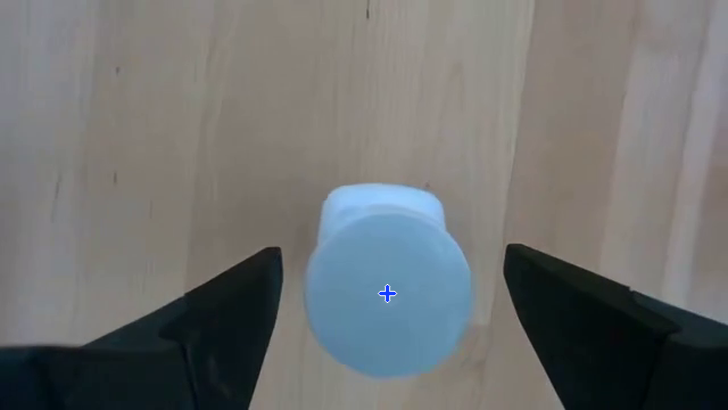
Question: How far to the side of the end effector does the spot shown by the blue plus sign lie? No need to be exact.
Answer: left: 5 millimeters

